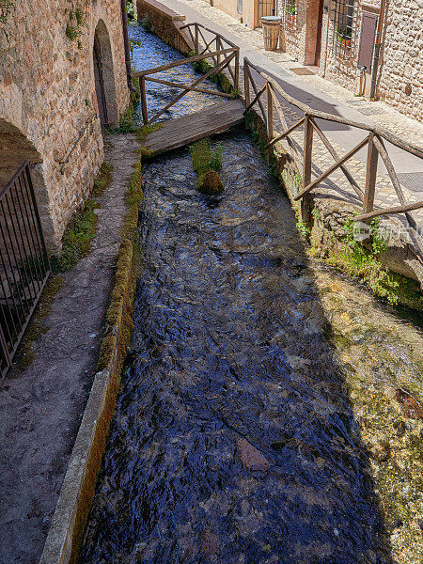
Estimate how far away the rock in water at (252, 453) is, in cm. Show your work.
Edges: (236, 440), (268, 467)
True size ≈ 33.7 cm
Size in the image = sqrt((268 - 236)^2 + (467 - 440)^2) = 42 px
Focal length ≈ 550 px
Depth = focal length * true size / size in the image = 550 * 33.7 / 42 = 441.3 cm
